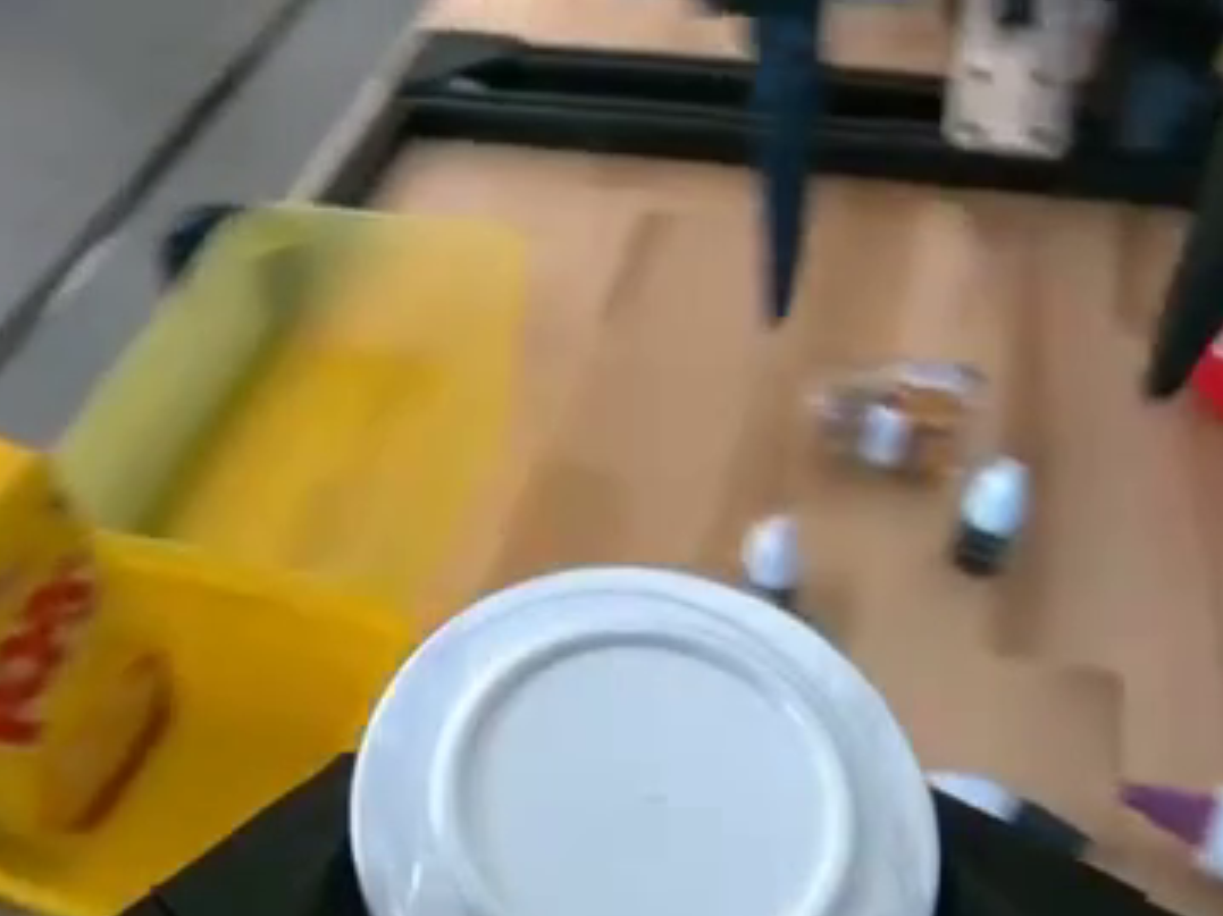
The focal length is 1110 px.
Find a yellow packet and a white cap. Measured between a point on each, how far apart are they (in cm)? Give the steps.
Yellow packet: pixel (11, 655), depth ≈ 30.1 cm
White cap: pixel (642, 808), depth ≈ 8.3 cm
Gap across the image ≈ 14.7 cm
Depth gap = 30.1 - 8.3 = 21.8 cm
Distance = √(gap across the image² + depth gap²) = √(14.7² + 21.8²) = 26.3 cm
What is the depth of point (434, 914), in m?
0.079
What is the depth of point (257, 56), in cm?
244.1
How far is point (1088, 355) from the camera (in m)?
0.461
